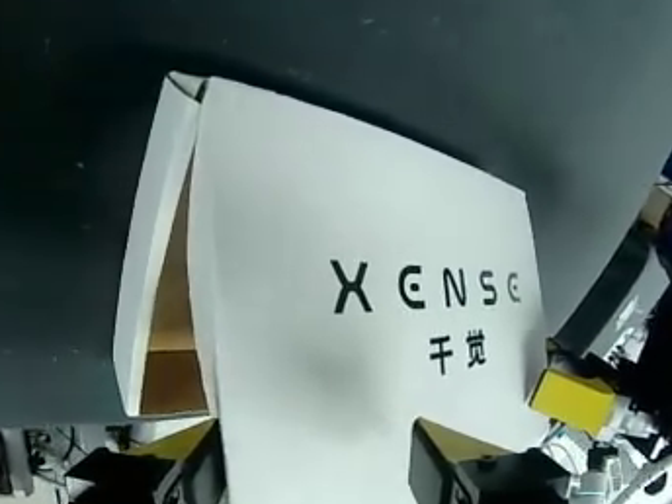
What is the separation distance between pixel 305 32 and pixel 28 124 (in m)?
0.111

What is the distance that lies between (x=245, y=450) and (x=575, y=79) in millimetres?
319

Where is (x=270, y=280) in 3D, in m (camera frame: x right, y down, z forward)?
(-0.020, 0.009, 0.124)

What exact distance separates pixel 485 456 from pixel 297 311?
0.230 ft

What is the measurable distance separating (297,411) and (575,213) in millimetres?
381

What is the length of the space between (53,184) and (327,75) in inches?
4.69

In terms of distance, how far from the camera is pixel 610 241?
0.517 m

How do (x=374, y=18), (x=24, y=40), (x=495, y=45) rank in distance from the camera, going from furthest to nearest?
(x=495, y=45) → (x=374, y=18) → (x=24, y=40)

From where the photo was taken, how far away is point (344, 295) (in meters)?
0.140

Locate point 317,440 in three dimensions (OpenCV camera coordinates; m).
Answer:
(-0.006, 0.061, 0.123)

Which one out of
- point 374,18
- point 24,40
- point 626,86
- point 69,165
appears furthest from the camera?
point 626,86

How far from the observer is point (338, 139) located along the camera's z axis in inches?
5.83

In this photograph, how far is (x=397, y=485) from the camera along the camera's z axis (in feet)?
0.466

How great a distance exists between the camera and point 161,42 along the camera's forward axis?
4.82 inches

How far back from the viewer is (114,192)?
14.4 cm

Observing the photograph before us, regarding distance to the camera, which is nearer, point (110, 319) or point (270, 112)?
point (270, 112)

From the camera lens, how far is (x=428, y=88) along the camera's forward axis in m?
0.197

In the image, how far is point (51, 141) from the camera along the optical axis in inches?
4.67

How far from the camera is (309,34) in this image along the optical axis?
0.150m

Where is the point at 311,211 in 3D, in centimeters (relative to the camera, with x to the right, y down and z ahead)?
(-0.8, -1.3, 13.7)

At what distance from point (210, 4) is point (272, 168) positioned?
67 mm

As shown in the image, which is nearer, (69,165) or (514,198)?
(69,165)

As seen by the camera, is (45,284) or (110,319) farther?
(110,319)
